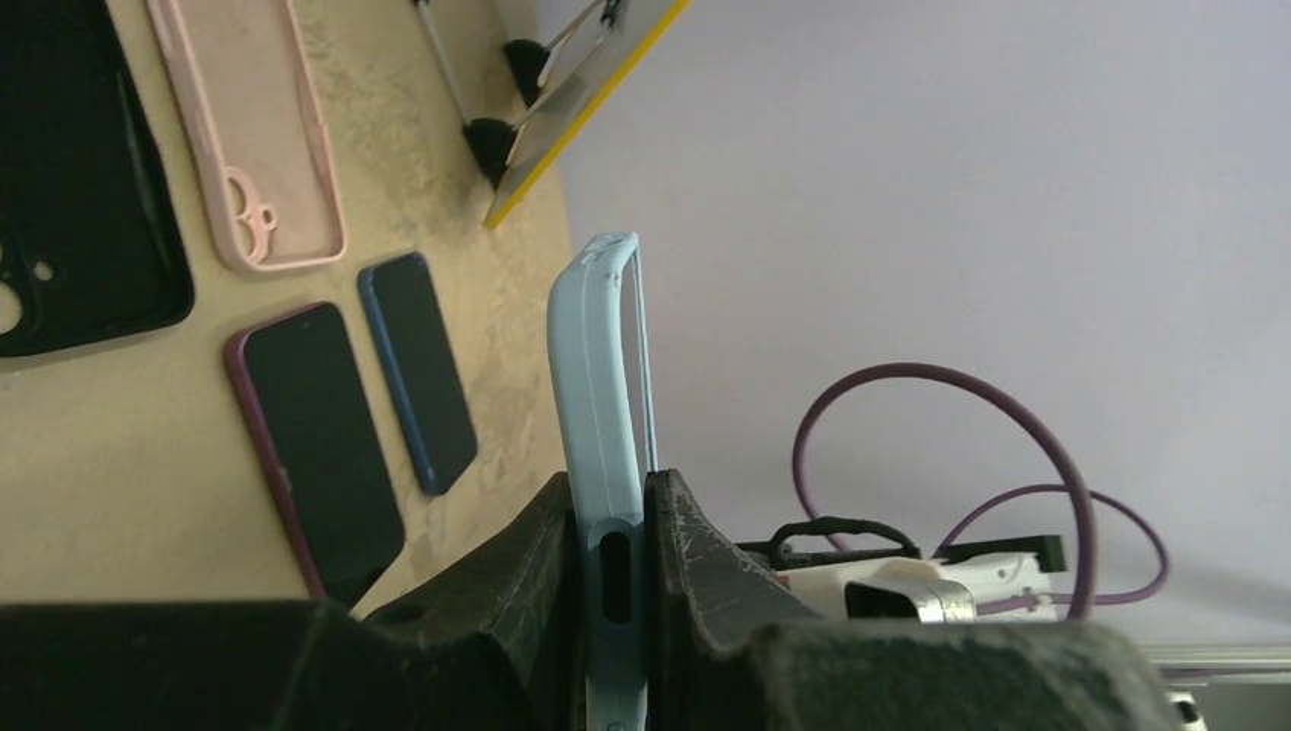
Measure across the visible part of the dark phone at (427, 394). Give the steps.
True size ≈ 14.6 cm
Edge pixels: (389, 261), (453, 483)
Apparent size = √((453 - 389)² + (483 - 261)²) = 231 px
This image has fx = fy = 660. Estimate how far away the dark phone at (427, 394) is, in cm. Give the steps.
Distance from the camera = focal length × true size / apparent size = 660 × 14.6 / 231 = 41.7 cm
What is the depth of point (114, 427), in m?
0.224
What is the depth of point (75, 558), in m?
0.207
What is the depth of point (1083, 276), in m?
0.695
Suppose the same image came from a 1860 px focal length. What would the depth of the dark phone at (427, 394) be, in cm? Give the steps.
Distance from the camera = focal length × true size / apparent size = 1860 × 14.6 / 231 = 117.6 cm
